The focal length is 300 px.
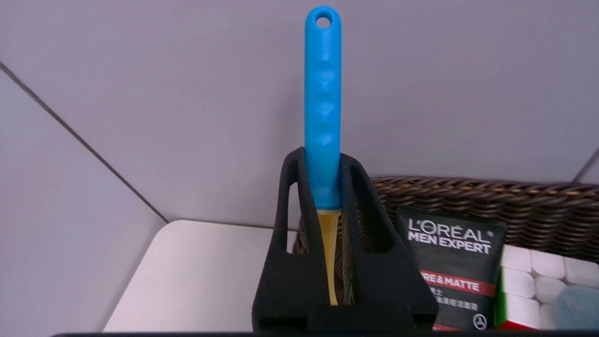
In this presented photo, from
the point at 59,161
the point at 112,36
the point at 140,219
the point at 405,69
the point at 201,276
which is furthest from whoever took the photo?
the point at 140,219

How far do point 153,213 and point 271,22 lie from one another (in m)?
0.318

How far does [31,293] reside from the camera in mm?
258

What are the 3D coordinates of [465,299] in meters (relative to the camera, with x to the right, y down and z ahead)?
(0.113, 0.089, 0.199)

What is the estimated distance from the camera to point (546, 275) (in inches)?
7.77

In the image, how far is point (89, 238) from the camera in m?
0.307

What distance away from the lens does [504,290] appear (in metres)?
0.197

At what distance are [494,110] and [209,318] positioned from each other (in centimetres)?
30.0

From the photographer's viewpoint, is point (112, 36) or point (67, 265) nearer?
point (112, 36)

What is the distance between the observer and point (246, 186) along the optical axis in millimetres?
295

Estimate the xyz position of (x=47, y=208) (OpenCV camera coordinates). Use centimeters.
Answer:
(-22.3, 3.7, 26.7)

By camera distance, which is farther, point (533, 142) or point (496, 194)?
point (496, 194)

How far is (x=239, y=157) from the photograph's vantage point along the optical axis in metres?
0.262

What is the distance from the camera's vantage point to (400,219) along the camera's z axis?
0.226 meters

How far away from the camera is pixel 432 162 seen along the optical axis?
21.5 centimetres

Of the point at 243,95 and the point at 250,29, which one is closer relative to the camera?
the point at 250,29

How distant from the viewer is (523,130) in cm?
17.8

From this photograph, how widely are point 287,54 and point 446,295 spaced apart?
0.610 feet

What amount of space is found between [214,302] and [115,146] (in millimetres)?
184

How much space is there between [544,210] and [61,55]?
0.351m

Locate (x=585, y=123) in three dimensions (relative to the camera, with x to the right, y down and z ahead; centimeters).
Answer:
(16.1, -2.4, 16.6)

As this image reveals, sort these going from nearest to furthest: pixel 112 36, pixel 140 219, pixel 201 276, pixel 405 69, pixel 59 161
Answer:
pixel 405 69 → pixel 112 36 → pixel 59 161 → pixel 201 276 → pixel 140 219

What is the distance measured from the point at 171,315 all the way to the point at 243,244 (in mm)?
100
